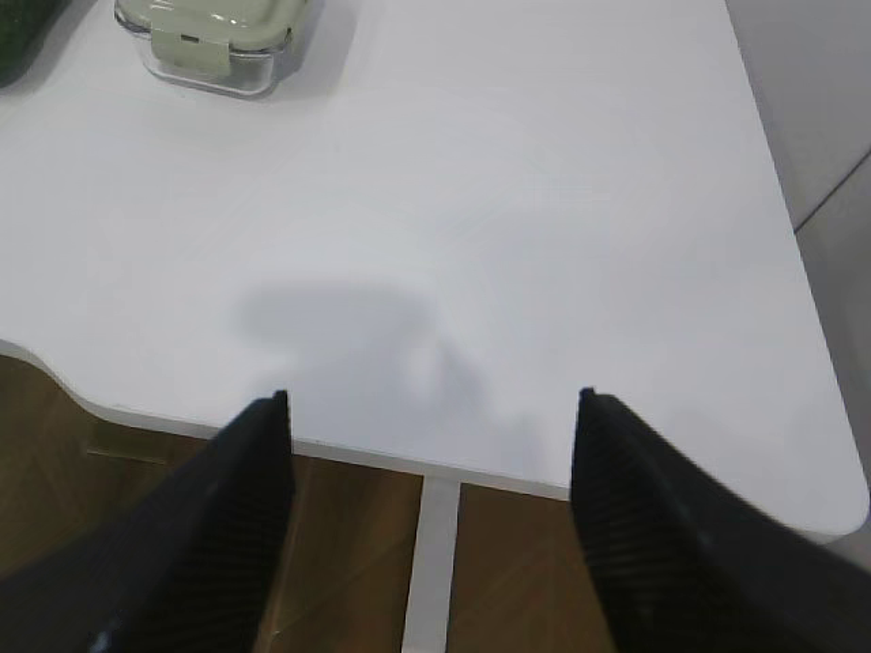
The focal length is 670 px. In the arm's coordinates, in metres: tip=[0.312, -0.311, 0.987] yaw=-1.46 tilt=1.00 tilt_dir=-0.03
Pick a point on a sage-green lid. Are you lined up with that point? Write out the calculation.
Sage-green lid: at (242, 26)
Going straight down, the gripper lands at: (323, 605)
Gap right in the image ≈ -0.074 m
Gap up in the image ≈ 0.305 m
Image right, in the arm's axes = (cos(yaw), sin(yaw)) = (cos(-1.46), sin(-1.46)) = (0.111, -0.994)
Image up, in the arm's axes = (-sin(yaw), cos(yaw)) = (0.994, 0.111)
Move = gap right · image right + gap up · image up = -0.074 · (0.111, -0.994) + 0.305 · (0.994, 0.111) = (0.295, 0.107) m
Goal = tip + move = (0.312, -0.311) + (0.295, 0.107) = (0.607, -0.204) m
Distance to move = √(0.295² + 0.107²) = 0.314 m
Lined up (within 0.02 m)? 0.314 ≥ 0.02, so no
